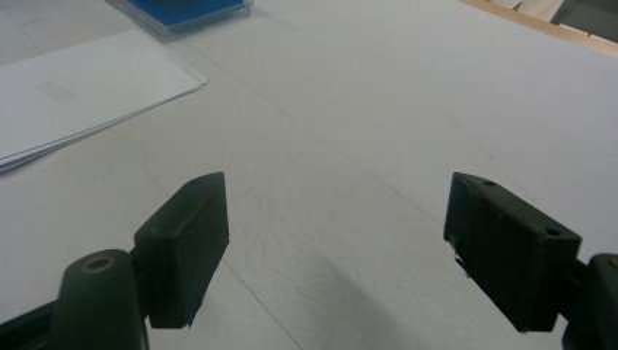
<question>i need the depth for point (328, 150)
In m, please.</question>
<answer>~0.19 m</answer>
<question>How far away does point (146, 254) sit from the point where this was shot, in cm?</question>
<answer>~7 cm</answer>
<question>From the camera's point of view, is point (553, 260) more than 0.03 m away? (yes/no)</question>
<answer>Yes</answer>
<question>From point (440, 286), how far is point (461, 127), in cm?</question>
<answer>~12 cm</answer>
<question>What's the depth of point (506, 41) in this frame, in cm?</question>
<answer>~31 cm</answer>
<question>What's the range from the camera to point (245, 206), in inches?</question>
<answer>~6 in</answer>
